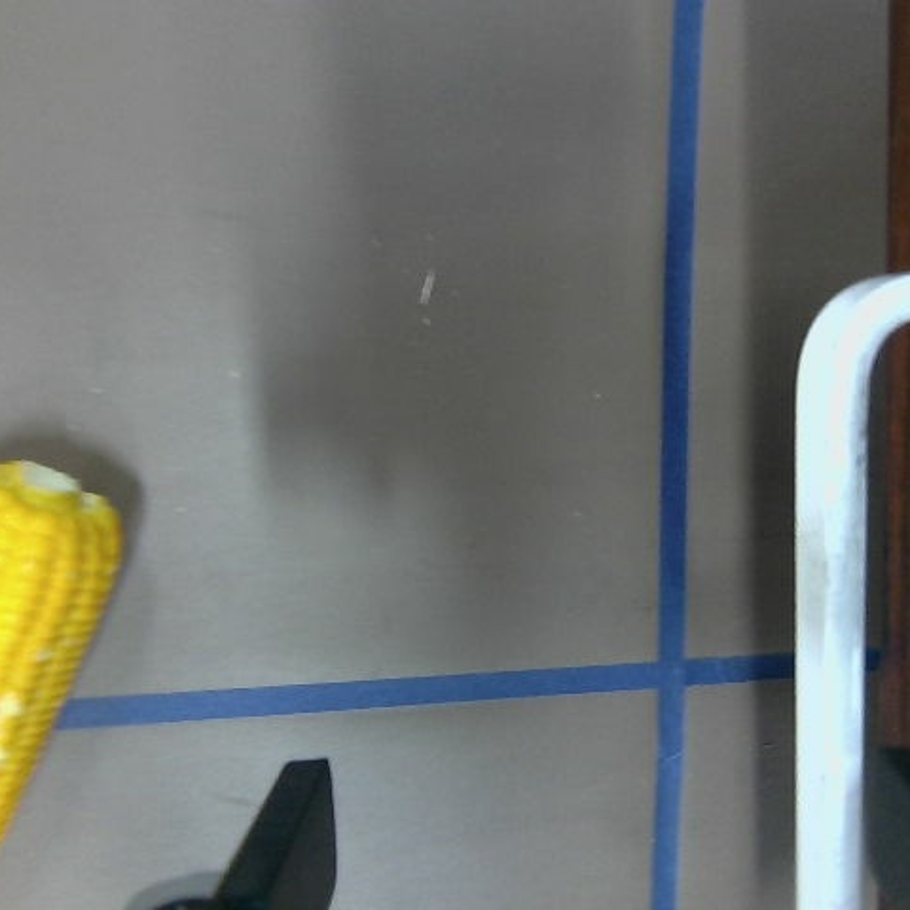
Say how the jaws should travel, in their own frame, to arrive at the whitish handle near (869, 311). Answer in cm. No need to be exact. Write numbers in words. five centimetres to the right, eight centimetres up and zero centimetres forward
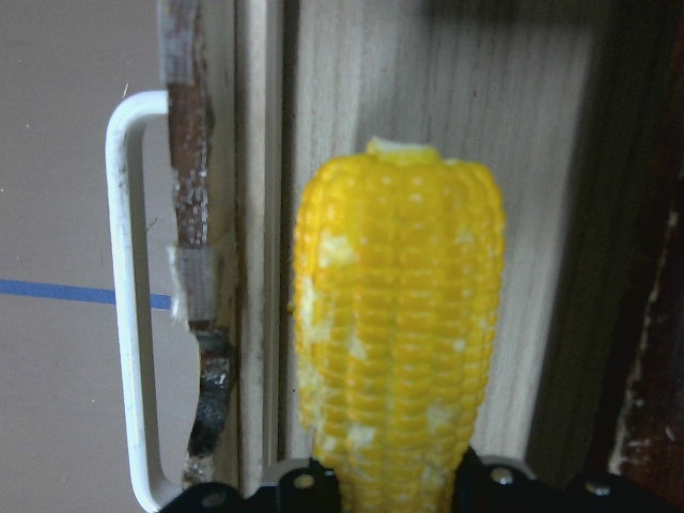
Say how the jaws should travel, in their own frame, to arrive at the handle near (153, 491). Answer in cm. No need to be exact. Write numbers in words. nine centimetres to the left, four centimetres down and four centimetres forward
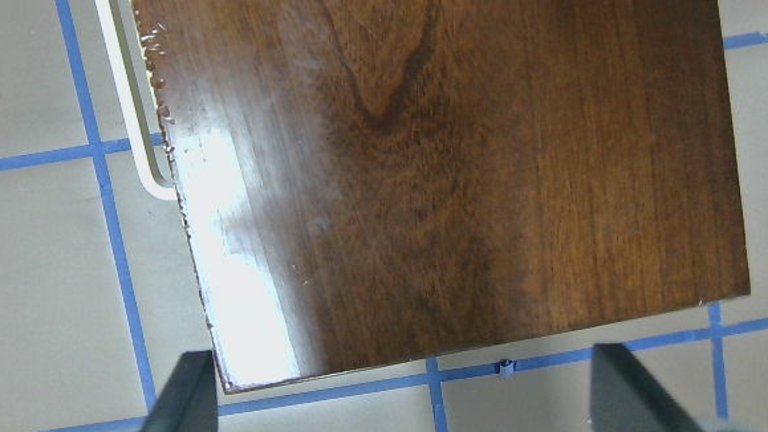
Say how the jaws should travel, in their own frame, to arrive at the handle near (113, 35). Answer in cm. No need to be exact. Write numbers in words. fourteen centimetres to the left, nine centimetres up and nineteen centimetres forward
